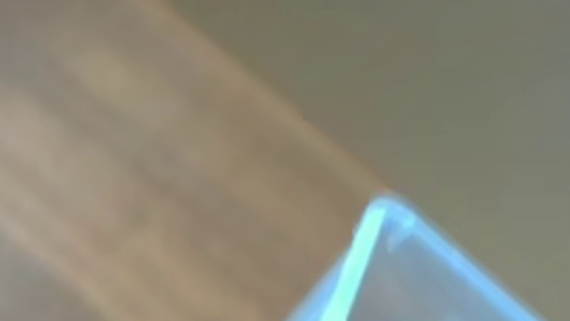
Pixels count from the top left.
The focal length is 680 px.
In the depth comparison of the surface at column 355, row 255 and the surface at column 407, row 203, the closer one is the surface at column 355, row 255.
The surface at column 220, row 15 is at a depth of 72.7cm.
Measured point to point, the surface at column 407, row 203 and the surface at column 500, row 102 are 15.9cm apart.
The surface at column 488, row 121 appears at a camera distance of 69.6cm.
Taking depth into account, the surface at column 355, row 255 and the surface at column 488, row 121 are 34.3cm apart.
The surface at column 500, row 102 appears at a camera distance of 68.3cm.
